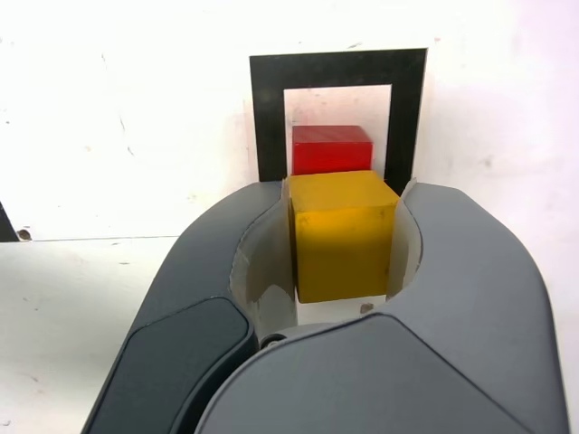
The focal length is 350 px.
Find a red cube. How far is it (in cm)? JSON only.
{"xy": [331, 149], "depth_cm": 17.8}
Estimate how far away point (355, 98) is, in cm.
20.3
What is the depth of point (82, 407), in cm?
32.2
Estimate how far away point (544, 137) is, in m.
0.216
